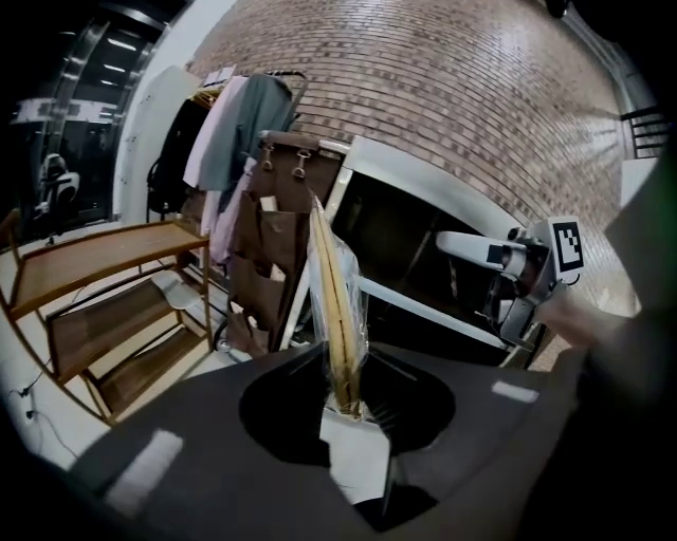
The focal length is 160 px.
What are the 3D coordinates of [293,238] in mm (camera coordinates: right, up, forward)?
(-110, 71, 377)

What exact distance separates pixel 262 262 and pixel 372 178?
1.208ft

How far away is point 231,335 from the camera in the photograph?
613mm

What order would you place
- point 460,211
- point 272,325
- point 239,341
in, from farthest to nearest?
point 239,341 → point 272,325 → point 460,211

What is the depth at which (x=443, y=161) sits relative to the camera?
2.110 ft

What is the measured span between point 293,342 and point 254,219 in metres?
0.410

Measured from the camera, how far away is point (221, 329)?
0.737 meters

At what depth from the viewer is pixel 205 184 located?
43.9cm

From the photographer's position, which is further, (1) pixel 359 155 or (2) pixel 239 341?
(2) pixel 239 341

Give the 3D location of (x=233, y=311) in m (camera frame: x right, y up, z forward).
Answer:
(-0.407, -0.170, 0.541)

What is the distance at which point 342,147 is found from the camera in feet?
1.007

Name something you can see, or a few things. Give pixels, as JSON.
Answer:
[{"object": "slipper", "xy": [335, 306]}]

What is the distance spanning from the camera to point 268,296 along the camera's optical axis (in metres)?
0.447

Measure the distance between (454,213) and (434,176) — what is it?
0.090 m

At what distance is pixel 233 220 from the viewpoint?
571 mm

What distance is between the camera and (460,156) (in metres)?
0.611

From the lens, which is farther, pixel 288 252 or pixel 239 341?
pixel 239 341

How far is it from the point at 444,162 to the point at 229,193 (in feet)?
3.482
